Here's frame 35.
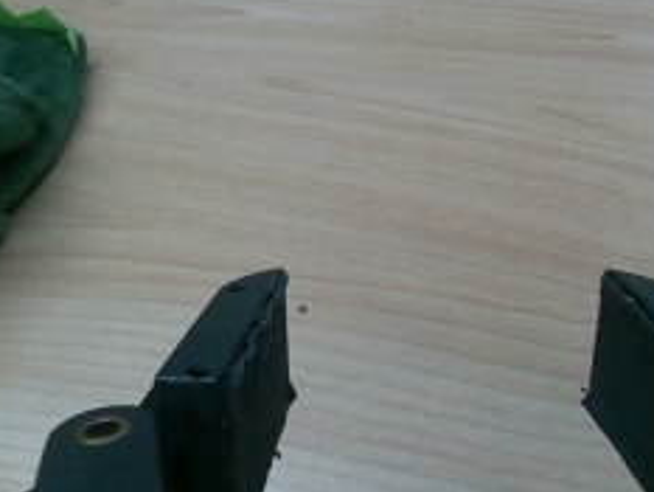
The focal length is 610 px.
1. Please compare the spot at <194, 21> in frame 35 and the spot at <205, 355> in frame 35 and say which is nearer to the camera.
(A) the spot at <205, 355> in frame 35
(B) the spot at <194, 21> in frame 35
A
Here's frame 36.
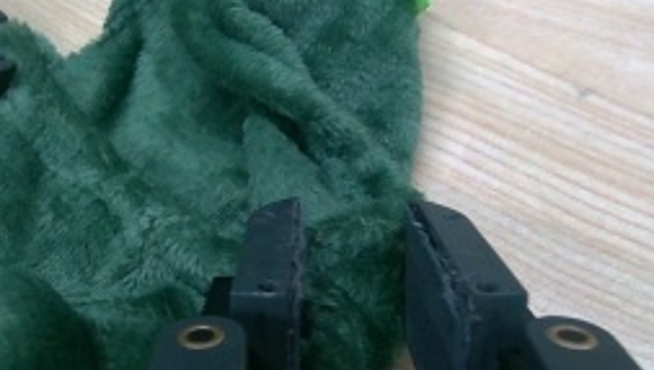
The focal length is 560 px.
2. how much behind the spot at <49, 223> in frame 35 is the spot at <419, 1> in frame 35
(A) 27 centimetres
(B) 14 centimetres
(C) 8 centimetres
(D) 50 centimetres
C
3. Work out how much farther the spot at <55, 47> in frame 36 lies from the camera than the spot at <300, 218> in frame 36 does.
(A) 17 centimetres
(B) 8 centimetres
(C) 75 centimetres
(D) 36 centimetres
B
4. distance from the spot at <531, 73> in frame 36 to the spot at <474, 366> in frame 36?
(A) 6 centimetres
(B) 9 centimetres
B
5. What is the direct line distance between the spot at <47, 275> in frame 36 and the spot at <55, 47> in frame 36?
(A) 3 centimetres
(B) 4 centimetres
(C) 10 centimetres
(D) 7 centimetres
C
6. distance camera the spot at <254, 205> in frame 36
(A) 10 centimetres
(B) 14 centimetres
A
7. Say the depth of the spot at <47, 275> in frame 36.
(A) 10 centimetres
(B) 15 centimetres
A
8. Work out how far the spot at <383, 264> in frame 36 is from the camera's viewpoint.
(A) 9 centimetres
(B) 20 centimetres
A
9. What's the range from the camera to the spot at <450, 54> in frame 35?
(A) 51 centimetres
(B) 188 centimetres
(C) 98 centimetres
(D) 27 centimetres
D
